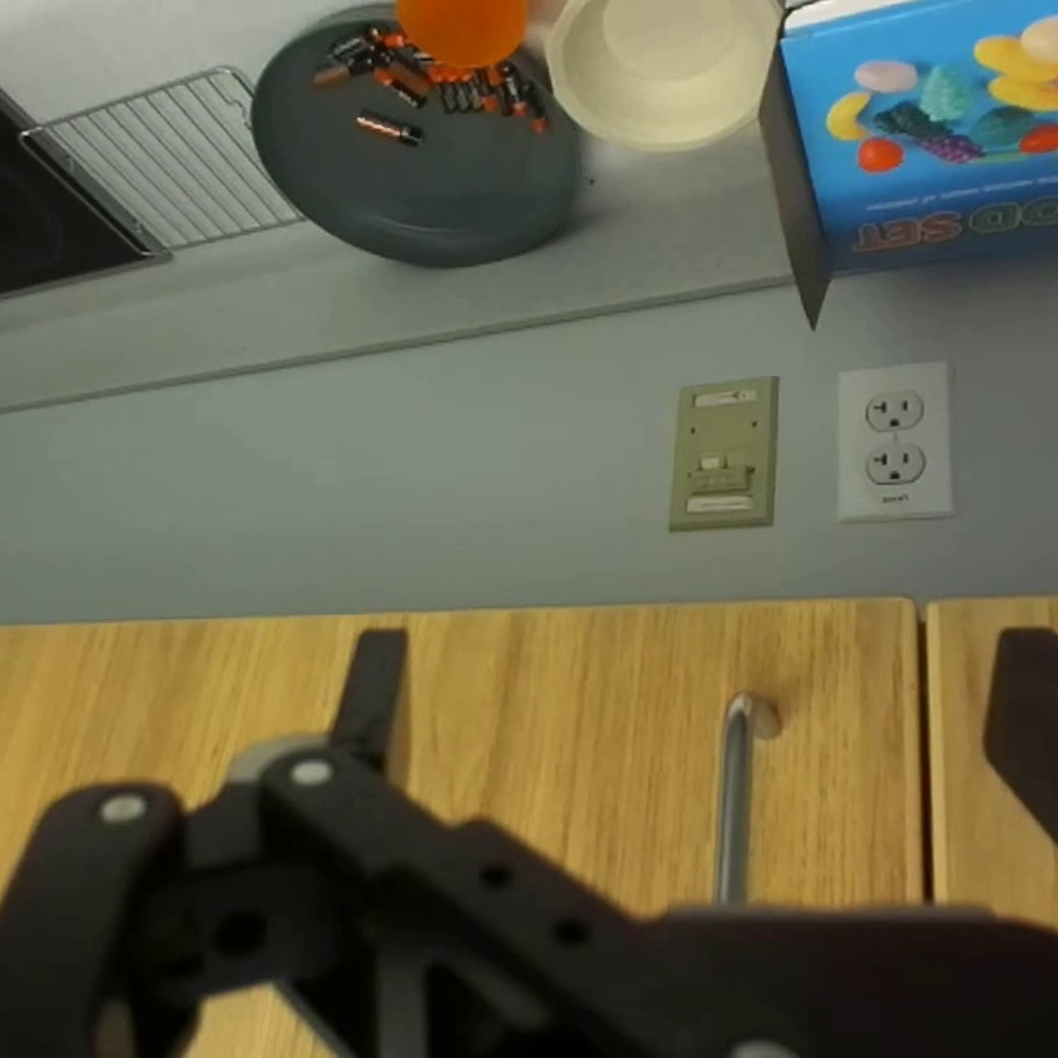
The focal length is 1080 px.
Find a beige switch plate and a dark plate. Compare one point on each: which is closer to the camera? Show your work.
Beige switch plate: at (723, 413), depth: about 75.6 cm
Dark plate: at (450, 203), depth: about 88.2 cm
Depths: 75.6 < 88.2
Closer: beige switch plate
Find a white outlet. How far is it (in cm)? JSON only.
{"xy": [894, 398], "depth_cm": 70.3}
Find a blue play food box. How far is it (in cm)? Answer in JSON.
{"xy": [1004, 127], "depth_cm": 54.3}
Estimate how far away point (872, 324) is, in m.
0.735
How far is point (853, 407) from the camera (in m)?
0.713
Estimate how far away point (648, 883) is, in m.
0.288
